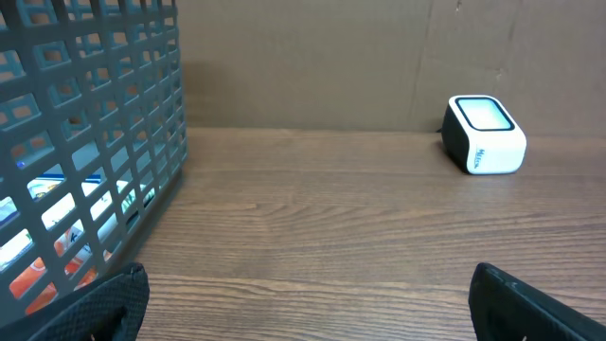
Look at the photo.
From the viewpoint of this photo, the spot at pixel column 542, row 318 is 6.3 centimeters away.
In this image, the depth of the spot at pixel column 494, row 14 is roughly 50.4 centimeters.
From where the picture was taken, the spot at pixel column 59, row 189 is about 19.8 centimeters away.
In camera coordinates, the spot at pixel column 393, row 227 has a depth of 36.8 centimeters.
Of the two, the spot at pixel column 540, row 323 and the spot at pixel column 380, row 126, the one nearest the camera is the spot at pixel column 540, row 323.
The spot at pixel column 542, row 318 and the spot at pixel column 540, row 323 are 0.1 centimeters apart.
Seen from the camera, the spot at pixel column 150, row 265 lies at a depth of 31.5 centimeters.
